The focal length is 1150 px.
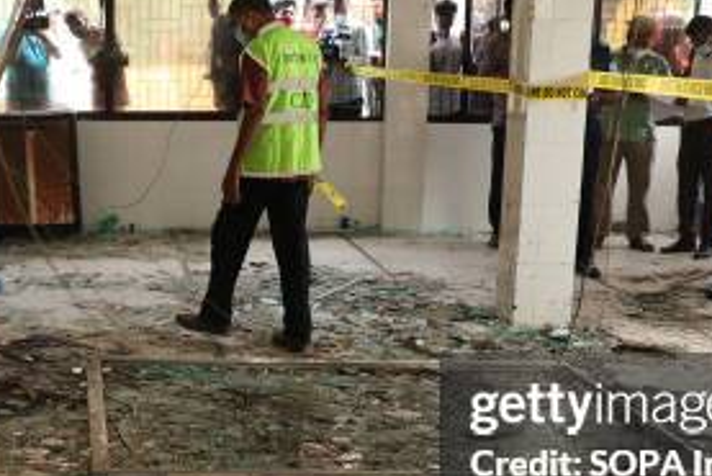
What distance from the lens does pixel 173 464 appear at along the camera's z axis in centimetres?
403

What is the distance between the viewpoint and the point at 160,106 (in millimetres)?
8880

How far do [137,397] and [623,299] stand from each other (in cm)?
340

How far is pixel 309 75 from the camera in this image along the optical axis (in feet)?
17.5

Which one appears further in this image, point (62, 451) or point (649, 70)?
point (649, 70)

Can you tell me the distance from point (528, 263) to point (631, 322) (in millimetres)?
696

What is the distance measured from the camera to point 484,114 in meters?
9.25

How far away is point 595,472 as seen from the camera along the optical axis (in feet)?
13.8

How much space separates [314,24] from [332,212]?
1477mm

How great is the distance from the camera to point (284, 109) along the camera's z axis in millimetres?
5273

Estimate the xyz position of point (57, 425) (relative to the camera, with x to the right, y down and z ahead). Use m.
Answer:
(-1.16, 0.73, 4.41)

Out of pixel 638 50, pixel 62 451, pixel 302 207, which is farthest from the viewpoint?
pixel 638 50

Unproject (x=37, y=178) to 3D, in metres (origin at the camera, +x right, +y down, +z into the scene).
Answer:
(-2.39, -0.44, 8.56)

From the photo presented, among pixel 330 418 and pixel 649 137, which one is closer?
pixel 330 418

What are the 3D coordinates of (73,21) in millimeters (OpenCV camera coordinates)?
(-2146, -1636, 8677)

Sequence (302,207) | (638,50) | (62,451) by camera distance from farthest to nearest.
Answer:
(638,50) → (302,207) → (62,451)

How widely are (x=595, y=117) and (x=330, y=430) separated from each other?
4.04 m

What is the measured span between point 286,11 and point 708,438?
523 cm

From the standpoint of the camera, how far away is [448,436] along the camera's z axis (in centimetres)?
456

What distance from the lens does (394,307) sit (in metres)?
6.62

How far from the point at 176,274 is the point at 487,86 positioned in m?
2.32

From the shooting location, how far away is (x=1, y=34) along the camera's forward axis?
8540mm

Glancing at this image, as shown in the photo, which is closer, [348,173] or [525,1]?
[525,1]
